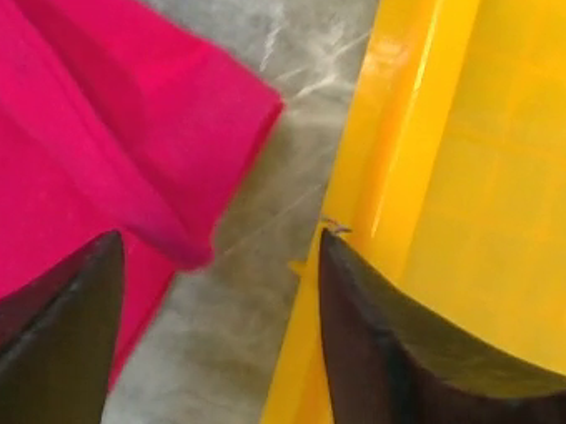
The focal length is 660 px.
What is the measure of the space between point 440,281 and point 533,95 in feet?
0.238

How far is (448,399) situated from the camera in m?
0.058

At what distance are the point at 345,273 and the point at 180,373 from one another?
0.361 ft

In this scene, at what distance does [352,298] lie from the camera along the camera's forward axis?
105mm

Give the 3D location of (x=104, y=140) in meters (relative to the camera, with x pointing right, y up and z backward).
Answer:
(-0.051, 0.020, -0.182)

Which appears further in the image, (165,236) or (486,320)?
(486,320)

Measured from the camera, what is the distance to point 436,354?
83mm

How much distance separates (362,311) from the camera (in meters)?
0.099

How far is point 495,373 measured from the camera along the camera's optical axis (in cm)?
7.6

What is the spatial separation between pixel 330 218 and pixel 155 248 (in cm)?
5.4

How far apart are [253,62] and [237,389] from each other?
106 mm

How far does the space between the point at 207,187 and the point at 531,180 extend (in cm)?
11.8

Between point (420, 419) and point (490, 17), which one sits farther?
point (490, 17)

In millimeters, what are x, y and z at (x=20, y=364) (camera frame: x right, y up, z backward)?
(-33, -19, -82)

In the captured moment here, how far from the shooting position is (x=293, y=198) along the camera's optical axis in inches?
8.34

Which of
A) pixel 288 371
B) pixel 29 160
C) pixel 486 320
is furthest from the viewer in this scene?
pixel 486 320

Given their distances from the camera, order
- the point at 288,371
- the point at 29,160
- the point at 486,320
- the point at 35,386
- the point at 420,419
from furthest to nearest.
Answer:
the point at 486,320 > the point at 288,371 > the point at 29,160 > the point at 35,386 > the point at 420,419

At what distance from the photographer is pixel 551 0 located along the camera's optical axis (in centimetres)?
22.7

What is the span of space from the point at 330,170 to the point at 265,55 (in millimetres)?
43

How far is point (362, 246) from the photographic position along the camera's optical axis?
15.5 centimetres

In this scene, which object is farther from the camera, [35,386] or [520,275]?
[520,275]

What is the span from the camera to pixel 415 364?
0.077 m

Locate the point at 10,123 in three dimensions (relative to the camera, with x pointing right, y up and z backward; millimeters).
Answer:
(-75, 24, -175)
